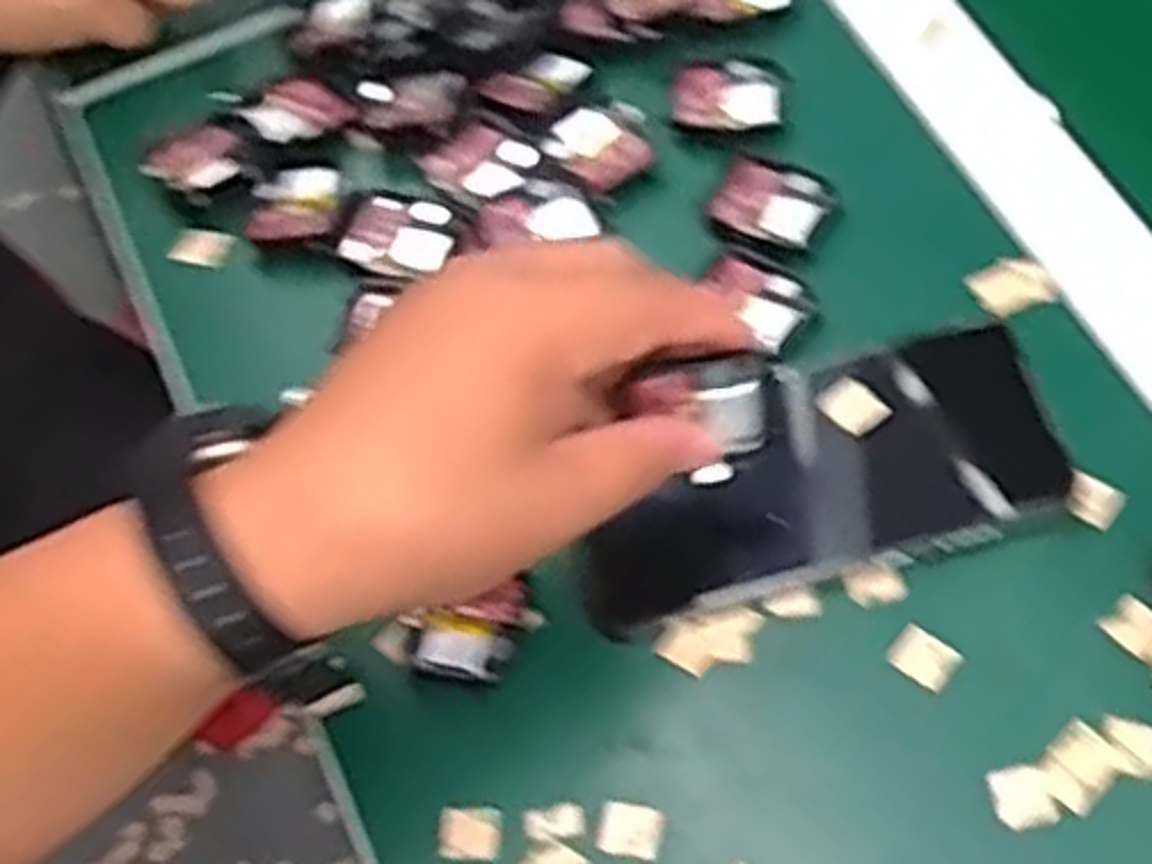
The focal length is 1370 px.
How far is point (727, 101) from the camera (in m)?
0.532
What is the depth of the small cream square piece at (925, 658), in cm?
43.6
